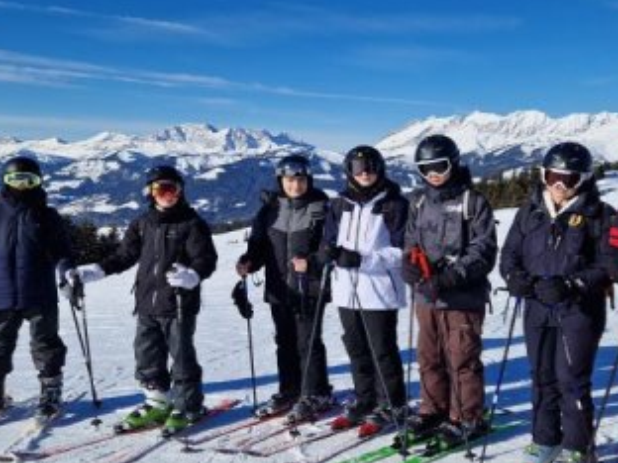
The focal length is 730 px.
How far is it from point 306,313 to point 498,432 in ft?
5.58

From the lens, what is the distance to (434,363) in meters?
5.08

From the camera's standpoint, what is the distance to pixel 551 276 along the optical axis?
4174 mm

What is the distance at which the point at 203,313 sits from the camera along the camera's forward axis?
475 inches

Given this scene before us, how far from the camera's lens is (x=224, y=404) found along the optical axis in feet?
20.8

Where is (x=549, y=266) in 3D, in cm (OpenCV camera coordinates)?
(142, 21, 423)

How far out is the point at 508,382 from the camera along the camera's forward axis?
688 cm

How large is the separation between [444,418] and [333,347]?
3.86 m

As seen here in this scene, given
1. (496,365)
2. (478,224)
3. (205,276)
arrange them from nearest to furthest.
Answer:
(478,224) → (205,276) → (496,365)

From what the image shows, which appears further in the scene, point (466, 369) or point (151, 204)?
point (151, 204)

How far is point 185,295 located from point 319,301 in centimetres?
101

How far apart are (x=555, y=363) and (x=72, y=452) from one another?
136 inches

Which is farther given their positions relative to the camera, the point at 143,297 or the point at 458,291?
the point at 143,297

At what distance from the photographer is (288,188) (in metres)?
5.64

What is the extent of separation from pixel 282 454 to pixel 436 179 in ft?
7.17

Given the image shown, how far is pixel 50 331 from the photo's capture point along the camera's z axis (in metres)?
6.14

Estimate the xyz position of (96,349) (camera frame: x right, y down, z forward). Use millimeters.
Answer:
(-2680, 1491, 9382)

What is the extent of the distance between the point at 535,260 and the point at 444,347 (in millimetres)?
1002

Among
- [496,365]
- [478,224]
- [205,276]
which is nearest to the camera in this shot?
[478,224]

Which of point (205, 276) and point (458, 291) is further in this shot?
point (205, 276)

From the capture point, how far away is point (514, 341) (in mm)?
8788

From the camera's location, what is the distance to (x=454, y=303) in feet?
15.6

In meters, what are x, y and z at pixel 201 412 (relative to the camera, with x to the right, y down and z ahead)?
(-0.86, 1.45, 5.88)
